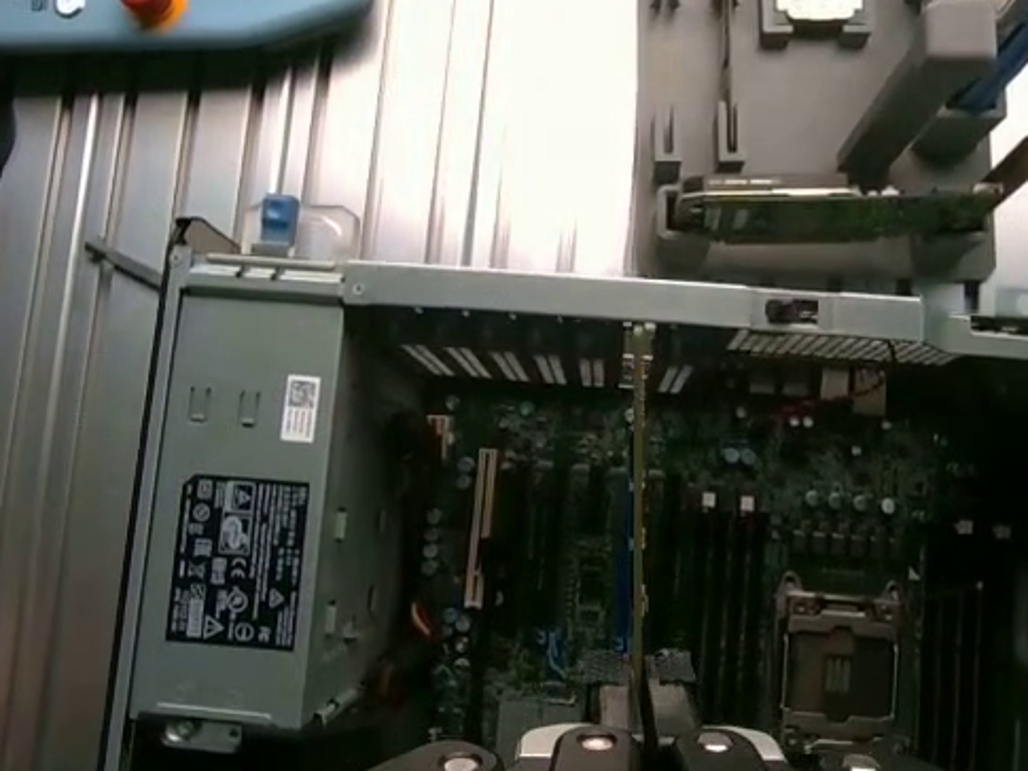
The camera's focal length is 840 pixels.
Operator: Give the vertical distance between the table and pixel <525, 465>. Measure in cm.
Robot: 2.1
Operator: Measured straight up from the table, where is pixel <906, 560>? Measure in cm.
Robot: 2.0
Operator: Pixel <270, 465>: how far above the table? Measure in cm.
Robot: 16.3
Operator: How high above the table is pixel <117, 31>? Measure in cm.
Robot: 4.0
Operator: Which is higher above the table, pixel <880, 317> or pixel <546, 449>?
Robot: pixel <880, 317>
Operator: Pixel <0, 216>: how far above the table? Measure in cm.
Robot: 0.0
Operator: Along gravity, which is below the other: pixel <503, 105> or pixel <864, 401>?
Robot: pixel <503, 105>
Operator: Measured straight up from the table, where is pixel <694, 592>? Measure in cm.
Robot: 2.0
